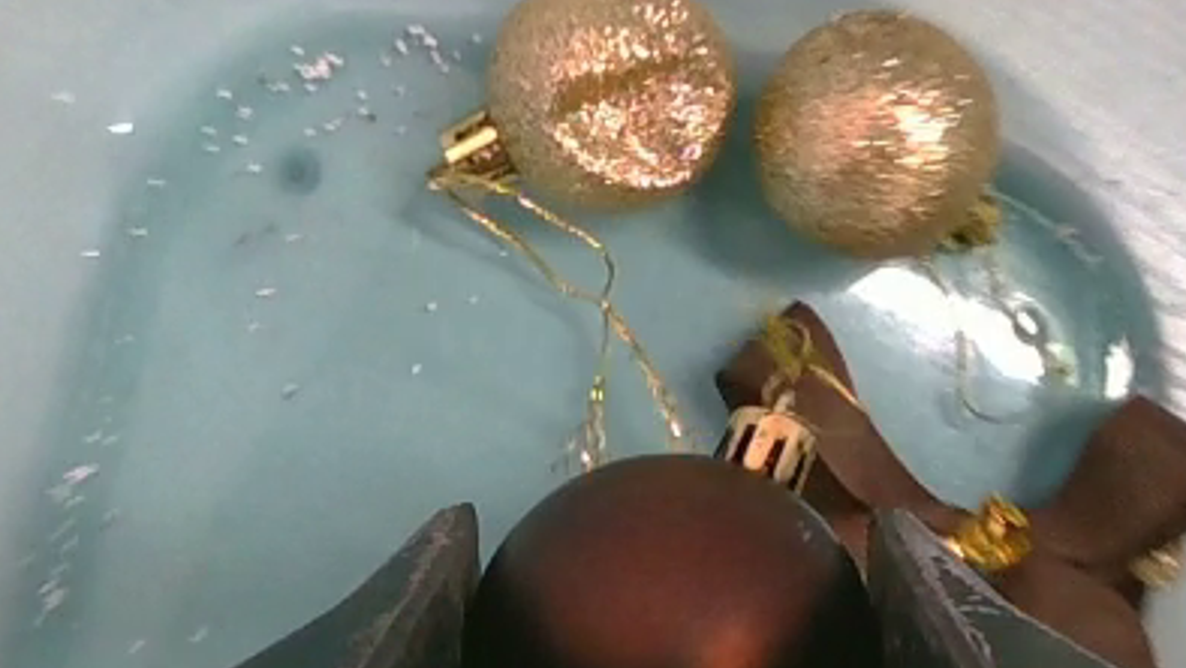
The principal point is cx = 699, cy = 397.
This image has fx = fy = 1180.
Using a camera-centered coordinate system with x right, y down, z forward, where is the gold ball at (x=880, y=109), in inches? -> 1.1, -1.7, 6.8
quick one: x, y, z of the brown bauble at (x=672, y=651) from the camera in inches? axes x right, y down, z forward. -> -0.1, 1.0, 4.7
